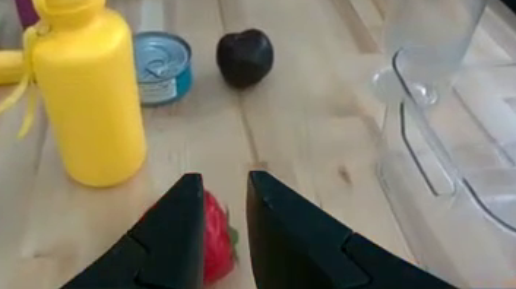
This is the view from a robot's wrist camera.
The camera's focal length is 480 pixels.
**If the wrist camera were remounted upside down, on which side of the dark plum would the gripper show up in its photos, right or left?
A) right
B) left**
A

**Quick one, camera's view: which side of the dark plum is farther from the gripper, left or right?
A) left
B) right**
B

